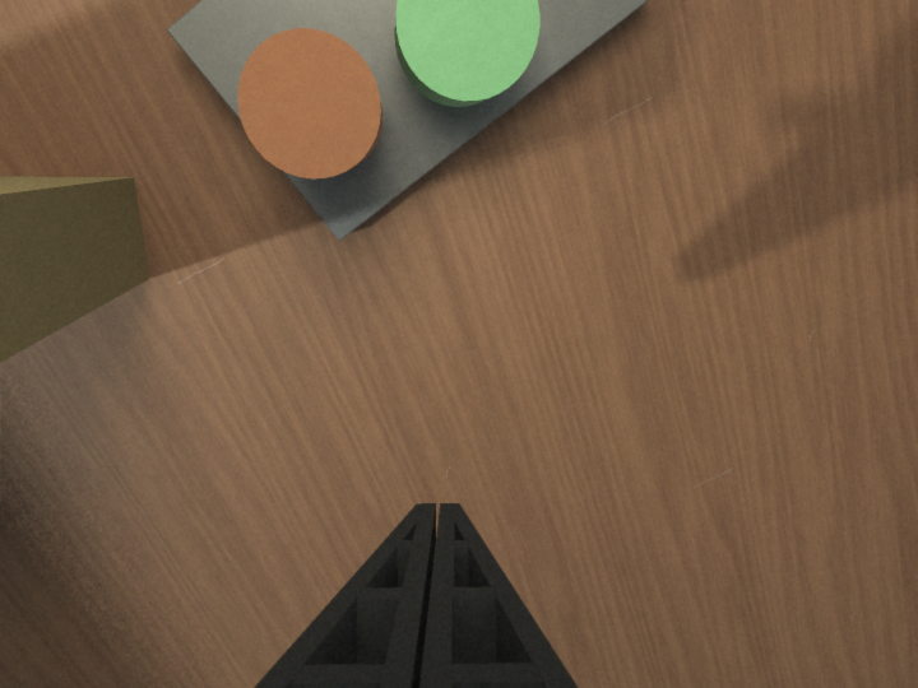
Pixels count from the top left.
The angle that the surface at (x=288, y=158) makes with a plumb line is 90°.
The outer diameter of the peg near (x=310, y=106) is 37 millimetres.
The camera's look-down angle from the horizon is 70°.
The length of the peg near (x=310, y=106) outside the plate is 58 millimetres.
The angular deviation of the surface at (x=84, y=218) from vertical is 0°.
